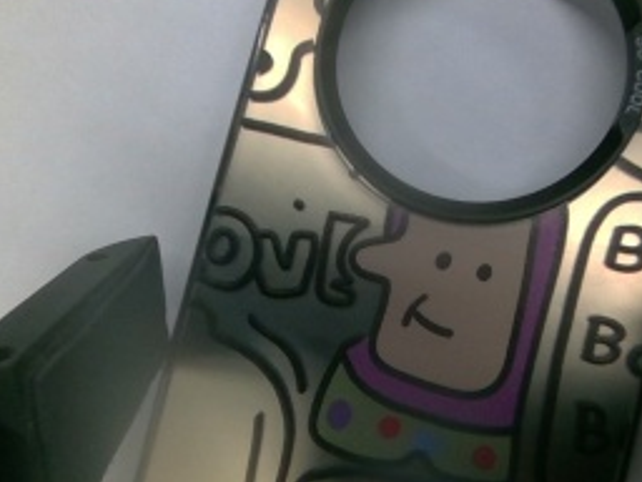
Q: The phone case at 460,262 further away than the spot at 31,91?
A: no
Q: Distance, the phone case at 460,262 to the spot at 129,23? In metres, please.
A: 0.084
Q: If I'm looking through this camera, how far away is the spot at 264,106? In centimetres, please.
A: 9.7
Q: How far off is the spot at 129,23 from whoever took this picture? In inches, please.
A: 4.5
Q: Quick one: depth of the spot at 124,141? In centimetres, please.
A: 11.5
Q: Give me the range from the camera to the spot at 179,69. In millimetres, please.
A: 113
